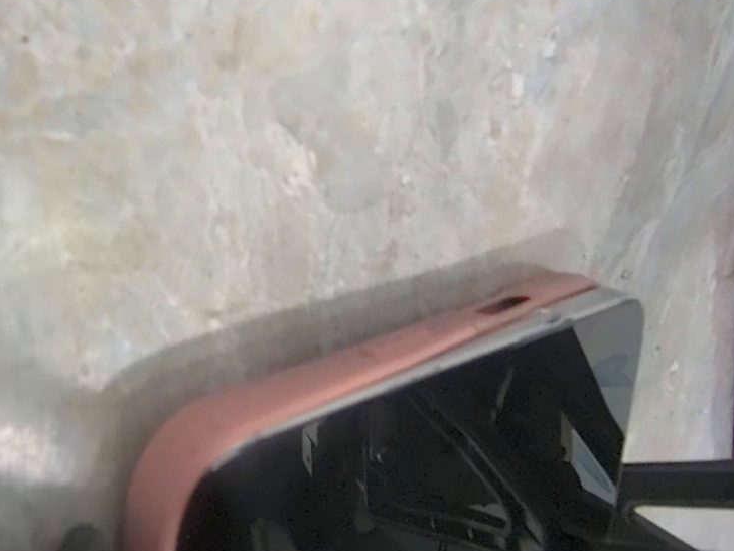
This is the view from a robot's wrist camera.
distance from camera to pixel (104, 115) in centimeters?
8.2 centimetres
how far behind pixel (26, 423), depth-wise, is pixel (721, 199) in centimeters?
22.9 centimetres
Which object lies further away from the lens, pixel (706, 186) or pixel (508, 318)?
pixel (706, 186)
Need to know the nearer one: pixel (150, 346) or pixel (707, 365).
pixel (150, 346)
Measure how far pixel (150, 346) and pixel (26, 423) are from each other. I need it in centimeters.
2.1 centimetres
